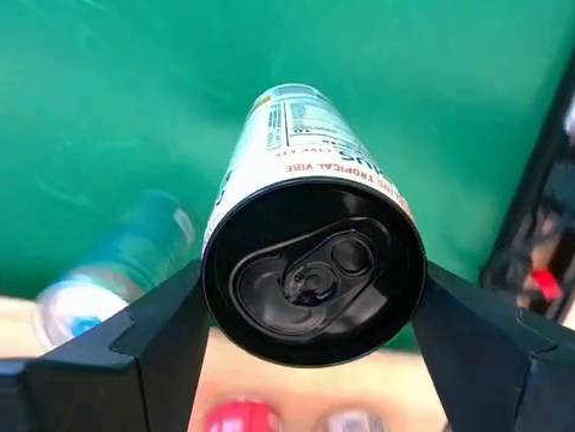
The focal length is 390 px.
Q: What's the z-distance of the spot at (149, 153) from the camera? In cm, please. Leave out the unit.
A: 29.2
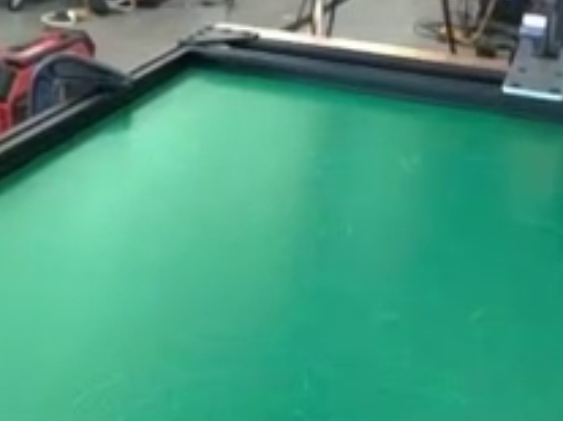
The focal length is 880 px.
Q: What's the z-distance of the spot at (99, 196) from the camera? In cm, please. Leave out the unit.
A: 54.1
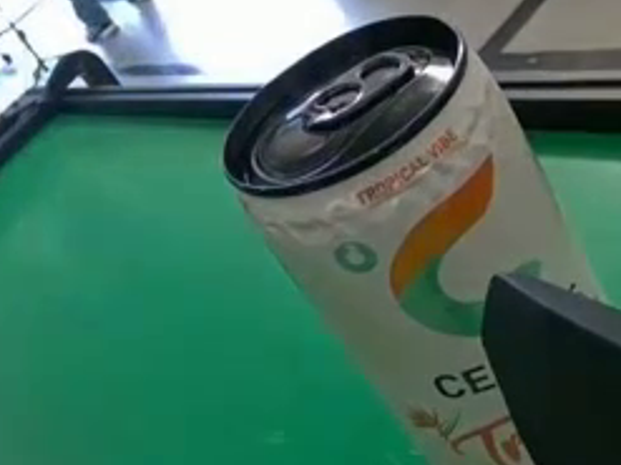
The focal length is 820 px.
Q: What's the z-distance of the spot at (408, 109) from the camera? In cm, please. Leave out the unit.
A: 16.6
